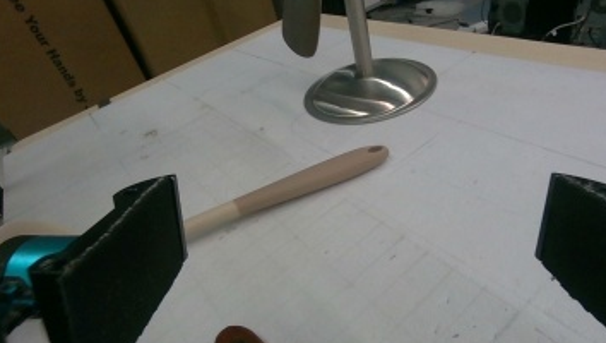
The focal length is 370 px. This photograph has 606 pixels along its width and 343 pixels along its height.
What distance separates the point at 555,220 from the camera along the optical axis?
85 millimetres

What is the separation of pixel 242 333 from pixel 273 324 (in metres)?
0.020

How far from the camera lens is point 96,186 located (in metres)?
0.399

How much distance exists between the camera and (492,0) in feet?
4.857

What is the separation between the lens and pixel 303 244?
25.8 centimetres

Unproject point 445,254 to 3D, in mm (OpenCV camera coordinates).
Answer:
(86, 50, 220)

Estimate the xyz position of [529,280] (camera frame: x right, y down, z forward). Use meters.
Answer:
(0.122, 0.059, 0.193)

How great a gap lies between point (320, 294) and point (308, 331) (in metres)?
0.024

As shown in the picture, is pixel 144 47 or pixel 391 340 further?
pixel 144 47

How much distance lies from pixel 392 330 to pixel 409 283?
0.030m

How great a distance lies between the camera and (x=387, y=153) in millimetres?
299

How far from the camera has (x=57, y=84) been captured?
1713 mm

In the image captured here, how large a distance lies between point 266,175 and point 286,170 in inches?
0.75

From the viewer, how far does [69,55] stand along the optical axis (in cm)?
169.1

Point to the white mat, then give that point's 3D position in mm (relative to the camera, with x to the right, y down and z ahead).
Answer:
(488, 180), at (132, 7, 256)

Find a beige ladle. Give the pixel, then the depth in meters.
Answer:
(300, 180), 0.289 meters

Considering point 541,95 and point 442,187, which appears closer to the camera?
point 442,187

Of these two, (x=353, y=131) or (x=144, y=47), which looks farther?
(x=144, y=47)

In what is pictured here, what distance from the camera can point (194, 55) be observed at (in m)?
1.930
